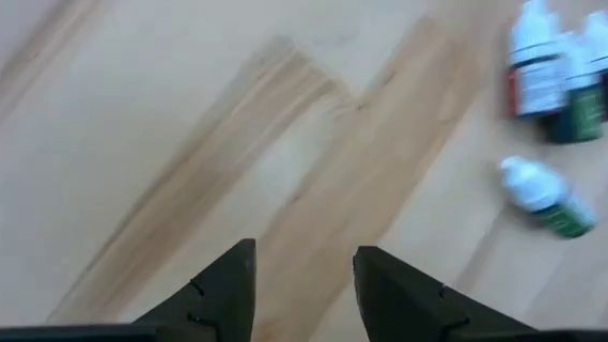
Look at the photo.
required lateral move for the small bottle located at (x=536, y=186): right
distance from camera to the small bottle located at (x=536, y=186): 146 millimeters
